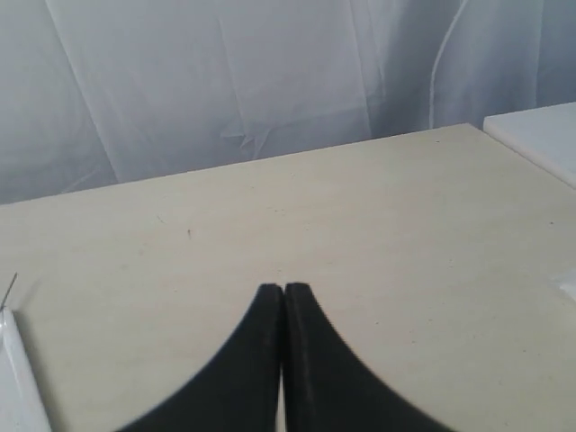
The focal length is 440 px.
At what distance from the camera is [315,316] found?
97mm

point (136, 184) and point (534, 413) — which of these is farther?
point (136, 184)

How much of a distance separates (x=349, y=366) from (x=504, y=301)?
13.59 inches

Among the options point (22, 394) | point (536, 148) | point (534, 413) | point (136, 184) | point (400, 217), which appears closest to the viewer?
point (534, 413)

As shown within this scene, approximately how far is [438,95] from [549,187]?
33.0cm

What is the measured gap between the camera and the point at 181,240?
52.5 cm

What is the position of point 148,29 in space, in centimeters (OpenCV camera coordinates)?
(-21.6, -26.4, 70.0)

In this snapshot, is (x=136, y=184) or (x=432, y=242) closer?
(x=432, y=242)

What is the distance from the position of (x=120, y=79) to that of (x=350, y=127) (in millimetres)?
404

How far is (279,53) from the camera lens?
2.408 ft

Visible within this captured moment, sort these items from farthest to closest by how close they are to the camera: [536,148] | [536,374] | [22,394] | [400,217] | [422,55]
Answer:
1. [422,55]
2. [536,148]
3. [400,217]
4. [22,394]
5. [536,374]

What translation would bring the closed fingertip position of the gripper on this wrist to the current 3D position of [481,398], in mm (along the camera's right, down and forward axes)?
(131, 103, 180)

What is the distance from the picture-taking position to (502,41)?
75.6cm

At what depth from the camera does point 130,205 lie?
2.049 feet

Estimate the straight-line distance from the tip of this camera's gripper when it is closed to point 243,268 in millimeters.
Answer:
347

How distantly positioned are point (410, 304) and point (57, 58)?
65.8 centimetres

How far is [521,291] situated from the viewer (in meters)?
0.381

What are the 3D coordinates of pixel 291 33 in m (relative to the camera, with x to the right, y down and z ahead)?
(0.007, -0.265, 0.719)

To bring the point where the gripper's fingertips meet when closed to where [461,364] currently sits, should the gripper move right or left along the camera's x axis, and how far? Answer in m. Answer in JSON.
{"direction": "right", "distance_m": 0.127}

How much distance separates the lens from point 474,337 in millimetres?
345

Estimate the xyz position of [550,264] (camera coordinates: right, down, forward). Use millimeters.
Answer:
(238, 60, 404)

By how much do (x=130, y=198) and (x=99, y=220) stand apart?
0.061m

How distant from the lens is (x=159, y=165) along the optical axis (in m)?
0.819

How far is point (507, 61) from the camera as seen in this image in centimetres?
77.5

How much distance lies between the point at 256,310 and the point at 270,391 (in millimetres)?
30

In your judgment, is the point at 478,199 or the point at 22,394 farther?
the point at 478,199

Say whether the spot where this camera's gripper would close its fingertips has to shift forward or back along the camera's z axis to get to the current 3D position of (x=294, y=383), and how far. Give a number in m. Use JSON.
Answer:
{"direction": "back", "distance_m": 0.039}
